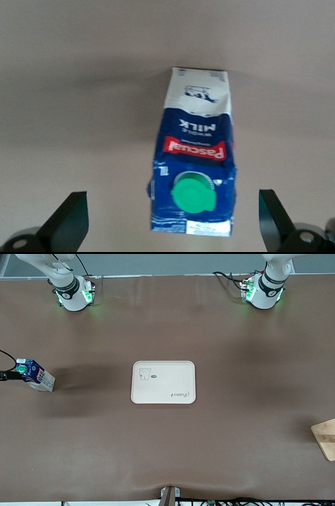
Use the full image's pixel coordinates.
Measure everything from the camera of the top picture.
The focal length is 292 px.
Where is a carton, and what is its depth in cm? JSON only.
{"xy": [195, 155], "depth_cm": 24.9}
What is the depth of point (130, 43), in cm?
39.2
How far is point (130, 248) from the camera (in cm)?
56.2
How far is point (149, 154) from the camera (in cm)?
46.7
